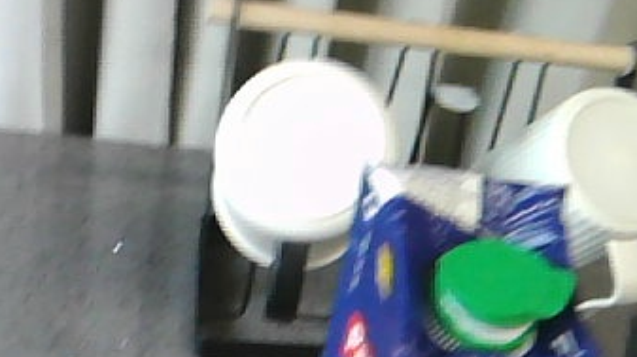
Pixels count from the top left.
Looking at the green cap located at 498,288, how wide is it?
Around 3.2 cm
